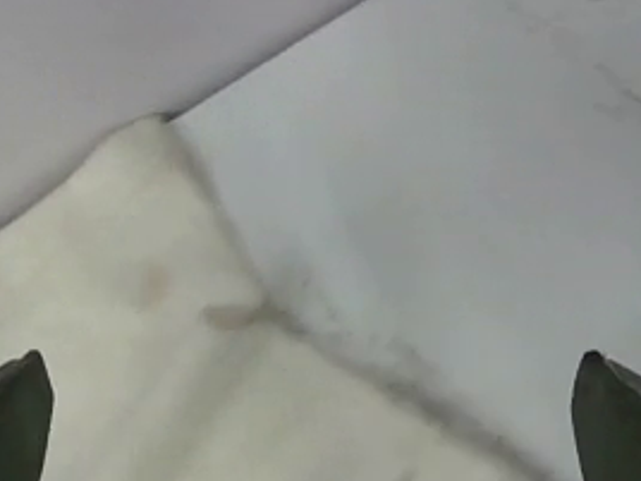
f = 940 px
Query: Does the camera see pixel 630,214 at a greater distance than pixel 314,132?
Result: no
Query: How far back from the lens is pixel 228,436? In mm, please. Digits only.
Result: 233
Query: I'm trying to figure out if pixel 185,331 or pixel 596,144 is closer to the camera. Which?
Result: pixel 596,144
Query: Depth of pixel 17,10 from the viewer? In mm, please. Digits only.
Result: 196
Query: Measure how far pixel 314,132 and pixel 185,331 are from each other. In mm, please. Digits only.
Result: 61
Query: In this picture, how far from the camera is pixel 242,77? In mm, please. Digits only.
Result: 254
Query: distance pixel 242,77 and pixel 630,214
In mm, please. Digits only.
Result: 109
